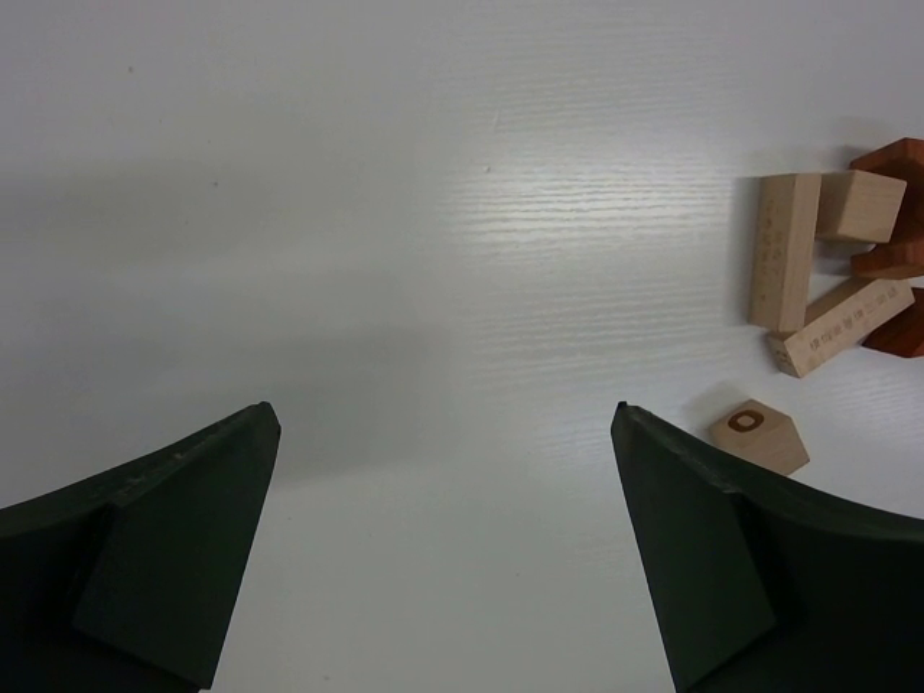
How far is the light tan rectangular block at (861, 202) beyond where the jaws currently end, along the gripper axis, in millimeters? 135mm
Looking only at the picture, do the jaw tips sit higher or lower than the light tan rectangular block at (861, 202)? lower
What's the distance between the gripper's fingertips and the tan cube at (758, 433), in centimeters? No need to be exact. 20cm
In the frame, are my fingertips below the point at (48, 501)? no
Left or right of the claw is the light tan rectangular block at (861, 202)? right
